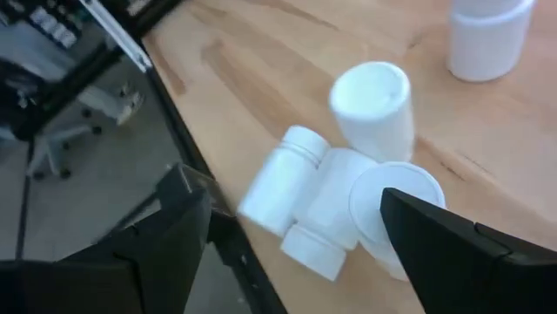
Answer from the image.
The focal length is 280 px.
### Suppose an object were set at the exact midpoint of the bottle located at column 490, row 23 and the white cap located at column 306, row 247. Would it show up left of the bottle located at column 490, row 23 in the image?
yes

### If the robot must leave behind whichever item appears nearer the top of the photo, which of the bottle located at column 490, row 23 or the white cap located at column 306, row 247 does it take?
the white cap

### Which has less clearance from the photo's bottom edge, the white cap located at column 306, row 247 or the bottle located at column 490, row 23?
the white cap

### In the picture, if the bottle located at column 490, row 23 slid a little to the left, would the sideways gap between the bottle located at column 490, row 23 and the white cap located at column 306, row 247 widen?
no

